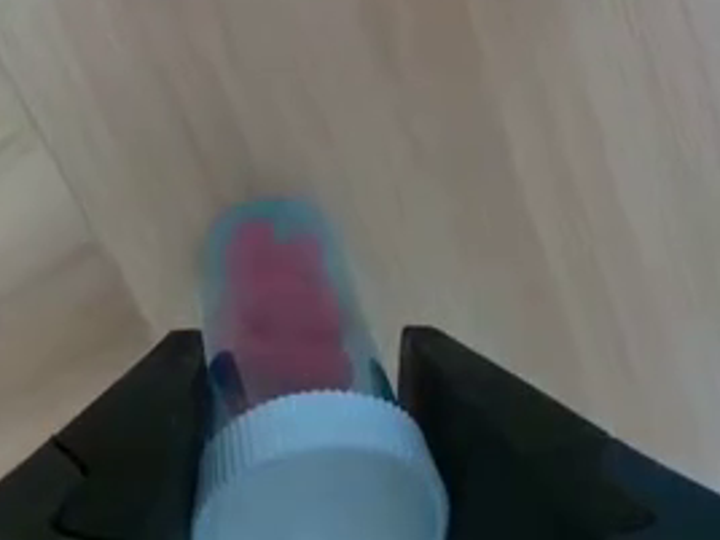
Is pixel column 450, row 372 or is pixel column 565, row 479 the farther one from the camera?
pixel column 450, row 372
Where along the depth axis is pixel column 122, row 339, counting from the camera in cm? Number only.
18.8
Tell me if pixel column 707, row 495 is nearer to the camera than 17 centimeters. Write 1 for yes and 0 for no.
1
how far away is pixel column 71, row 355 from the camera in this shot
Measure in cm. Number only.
18.7
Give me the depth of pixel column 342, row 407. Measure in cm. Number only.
8.4
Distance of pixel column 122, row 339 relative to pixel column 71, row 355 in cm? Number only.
1.2
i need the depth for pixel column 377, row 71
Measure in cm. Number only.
13.6
